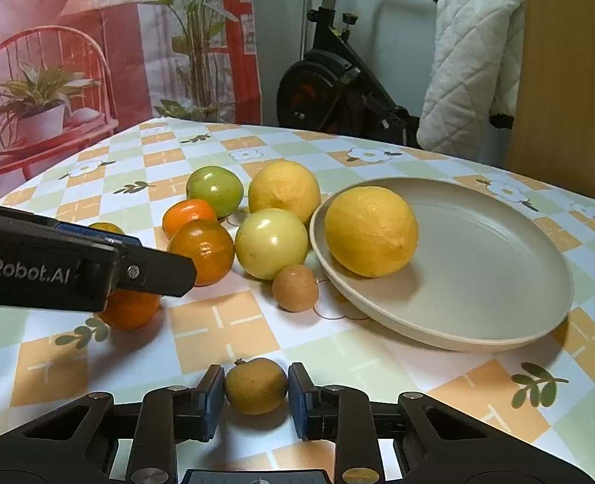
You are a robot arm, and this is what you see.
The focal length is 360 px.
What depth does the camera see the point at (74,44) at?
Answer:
71.7 cm
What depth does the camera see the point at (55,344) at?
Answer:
18.3 cm
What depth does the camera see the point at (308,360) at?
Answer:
18.1 cm
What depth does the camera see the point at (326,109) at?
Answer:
125.9 cm
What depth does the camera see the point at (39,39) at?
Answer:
64.2 cm
